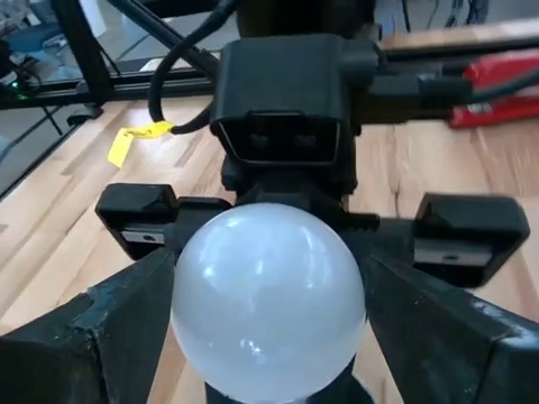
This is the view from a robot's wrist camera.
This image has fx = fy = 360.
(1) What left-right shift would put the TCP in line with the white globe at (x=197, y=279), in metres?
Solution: left 0.021 m
